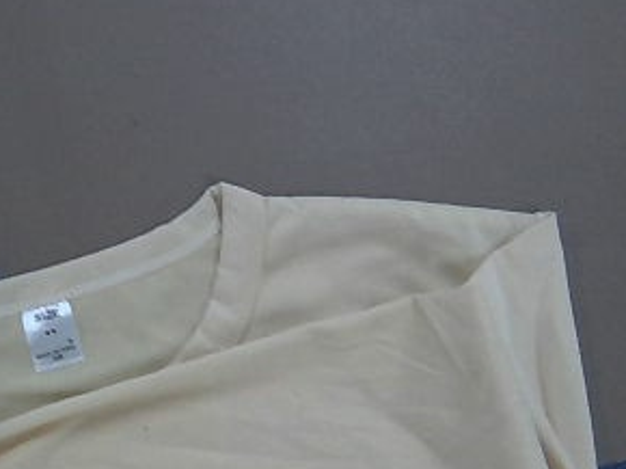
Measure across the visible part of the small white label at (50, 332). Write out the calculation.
True span ≈ 2.6 cm
Edge pixels: (43, 305), (60, 365)
Apparent span = √((60 - 43)² + (365 - 305)²) = 62 px
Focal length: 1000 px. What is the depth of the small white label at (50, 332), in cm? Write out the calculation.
Distance = focal length × true span / apparent span = 1000 × 2.6 / 62 = 41.9 cm
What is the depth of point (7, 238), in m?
0.42
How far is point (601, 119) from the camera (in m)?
0.42
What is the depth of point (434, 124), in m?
0.42
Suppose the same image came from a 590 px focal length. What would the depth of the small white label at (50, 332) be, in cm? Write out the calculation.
Distance = focal length × true span / apparent span = 590 × 2.6 / 62 = 24.7 cm
